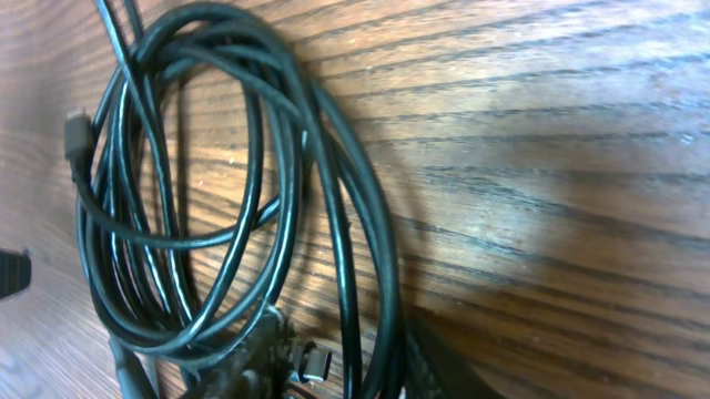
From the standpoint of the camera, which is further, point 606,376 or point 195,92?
point 195,92

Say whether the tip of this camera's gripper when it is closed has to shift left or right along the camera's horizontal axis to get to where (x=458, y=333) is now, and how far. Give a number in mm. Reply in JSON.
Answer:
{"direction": "right", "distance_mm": 28}

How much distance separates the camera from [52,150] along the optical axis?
0.206 m

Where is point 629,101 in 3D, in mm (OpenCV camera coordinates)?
(56, -20, 72)

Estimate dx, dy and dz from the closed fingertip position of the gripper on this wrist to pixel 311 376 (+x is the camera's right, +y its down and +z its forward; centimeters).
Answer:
(-1.2, 1.7, 0.9)

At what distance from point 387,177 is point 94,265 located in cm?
13.3

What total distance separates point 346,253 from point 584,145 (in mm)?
59

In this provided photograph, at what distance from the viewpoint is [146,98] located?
141mm

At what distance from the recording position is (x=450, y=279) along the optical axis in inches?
3.62

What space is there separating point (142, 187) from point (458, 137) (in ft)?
0.461

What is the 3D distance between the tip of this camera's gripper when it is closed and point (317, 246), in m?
0.029

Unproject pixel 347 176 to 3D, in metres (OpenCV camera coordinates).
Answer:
(-0.001, -0.006, 0.097)

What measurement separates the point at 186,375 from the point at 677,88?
173 millimetres

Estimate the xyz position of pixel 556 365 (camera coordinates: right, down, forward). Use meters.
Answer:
(0.046, 0.038, 0.081)

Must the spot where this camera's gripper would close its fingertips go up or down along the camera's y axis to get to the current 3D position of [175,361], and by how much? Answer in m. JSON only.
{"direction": "down", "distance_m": 0.024}

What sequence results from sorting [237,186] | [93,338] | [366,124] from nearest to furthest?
[366,124], [237,186], [93,338]

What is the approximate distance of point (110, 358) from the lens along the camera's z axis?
0.184m

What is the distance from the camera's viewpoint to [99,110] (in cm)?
15.9

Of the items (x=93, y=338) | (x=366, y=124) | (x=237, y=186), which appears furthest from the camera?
(x=93, y=338)

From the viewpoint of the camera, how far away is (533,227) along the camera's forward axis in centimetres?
8.2

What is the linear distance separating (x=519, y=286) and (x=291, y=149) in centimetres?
7.0

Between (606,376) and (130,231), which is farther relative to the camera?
(130,231)

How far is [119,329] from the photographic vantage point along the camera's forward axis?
140 millimetres

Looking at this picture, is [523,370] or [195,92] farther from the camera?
[195,92]

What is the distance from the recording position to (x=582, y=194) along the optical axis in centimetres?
7.7

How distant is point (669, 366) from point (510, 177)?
1.88 inches

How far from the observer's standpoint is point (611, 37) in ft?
0.239
